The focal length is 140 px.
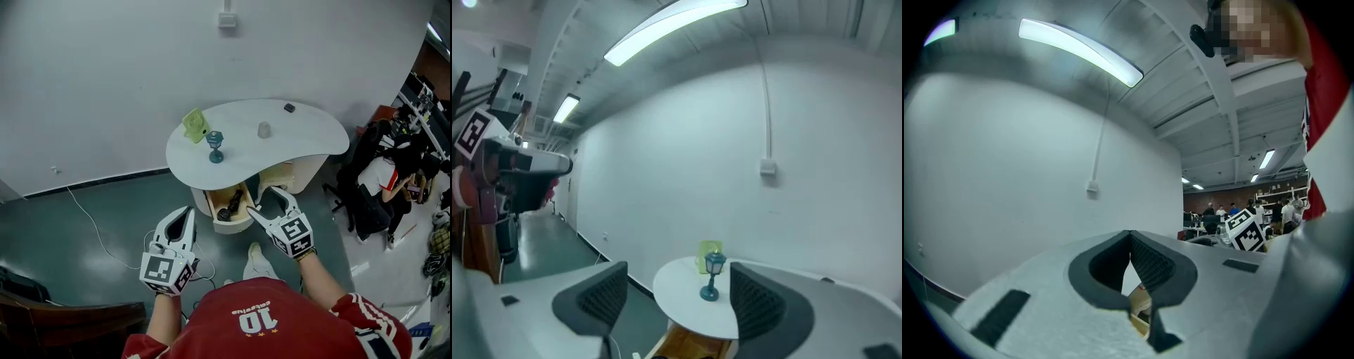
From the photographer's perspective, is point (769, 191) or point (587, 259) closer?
point (769, 191)

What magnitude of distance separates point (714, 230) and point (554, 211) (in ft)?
16.294

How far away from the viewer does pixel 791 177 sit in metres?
0.692

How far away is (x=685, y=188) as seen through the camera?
1092mm

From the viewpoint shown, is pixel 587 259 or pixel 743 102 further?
pixel 587 259

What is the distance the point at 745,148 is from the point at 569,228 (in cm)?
361.5

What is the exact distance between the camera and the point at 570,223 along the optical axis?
104.54 inches

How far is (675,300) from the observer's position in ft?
1.257

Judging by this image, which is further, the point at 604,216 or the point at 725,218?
the point at 604,216

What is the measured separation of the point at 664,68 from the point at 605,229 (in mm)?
2241

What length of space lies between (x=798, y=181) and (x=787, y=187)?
0.080m

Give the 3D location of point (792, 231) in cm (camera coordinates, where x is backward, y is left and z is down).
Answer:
(-63.6, -68.1, 28.8)

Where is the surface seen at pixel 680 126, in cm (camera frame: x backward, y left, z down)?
(-120.9, -3.3, -47.5)

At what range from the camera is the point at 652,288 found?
1128 mm

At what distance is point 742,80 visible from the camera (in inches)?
37.01

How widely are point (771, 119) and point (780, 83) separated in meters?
0.324

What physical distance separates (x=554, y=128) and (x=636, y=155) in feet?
10.797

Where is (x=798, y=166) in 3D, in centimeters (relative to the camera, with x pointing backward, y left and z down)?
(-67.3, -72.8, -8.9)

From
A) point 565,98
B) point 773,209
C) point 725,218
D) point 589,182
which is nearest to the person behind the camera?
point 773,209

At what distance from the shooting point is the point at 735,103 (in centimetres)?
95.3

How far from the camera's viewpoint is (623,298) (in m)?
0.070

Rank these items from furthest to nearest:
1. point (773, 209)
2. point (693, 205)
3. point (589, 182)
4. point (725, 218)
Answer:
point (589, 182) > point (693, 205) > point (725, 218) > point (773, 209)

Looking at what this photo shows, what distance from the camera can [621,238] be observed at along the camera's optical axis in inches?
58.18
